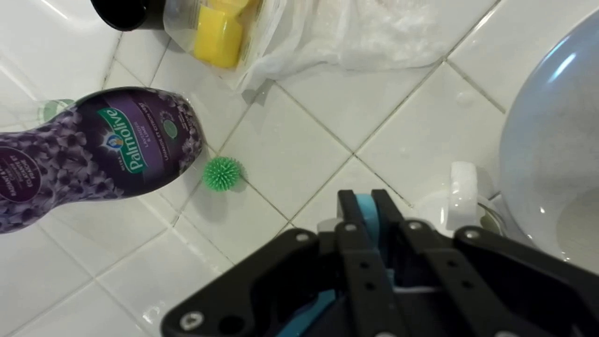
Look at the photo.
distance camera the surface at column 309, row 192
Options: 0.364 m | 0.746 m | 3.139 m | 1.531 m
0.364 m
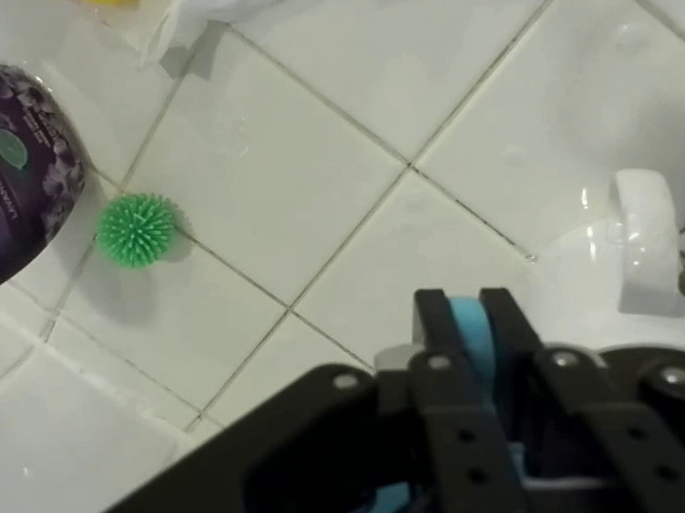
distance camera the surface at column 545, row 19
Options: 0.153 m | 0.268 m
0.268 m
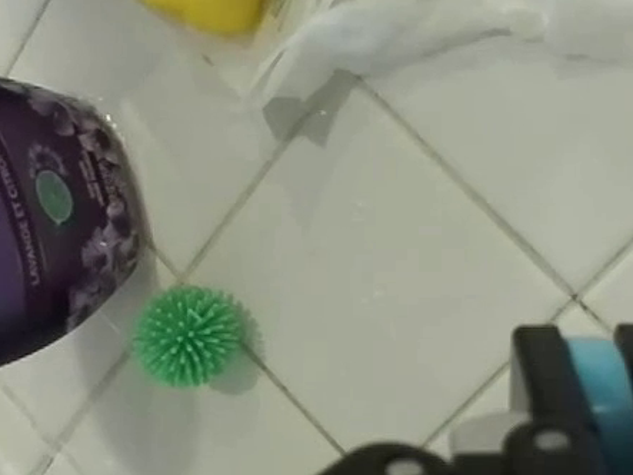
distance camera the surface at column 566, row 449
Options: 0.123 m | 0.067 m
0.123 m
